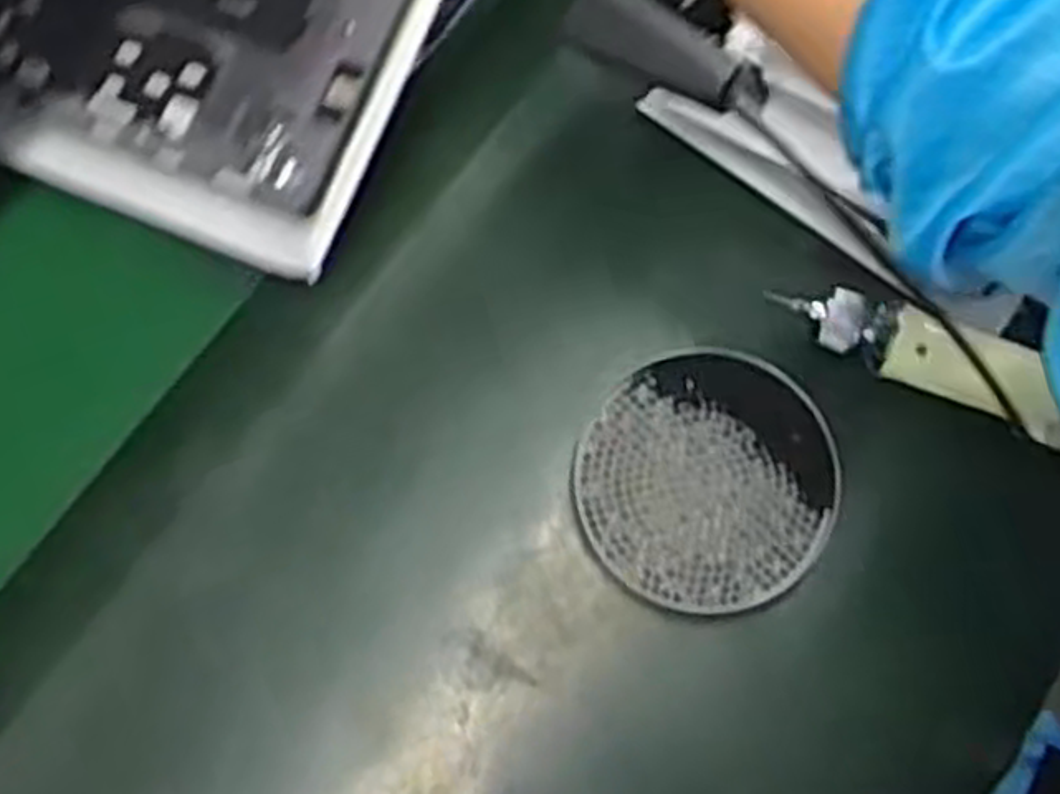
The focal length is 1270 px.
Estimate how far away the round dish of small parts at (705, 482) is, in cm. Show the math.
Edges: (569, 480), (843, 480)
Actual size ≈ 12.1 cm
Apparent size = 843 − 569 = 274 px
Depth = focal length × actual size ÷ apparent size = 1270 × 12.1 ÷ 274 = 56.1 cm
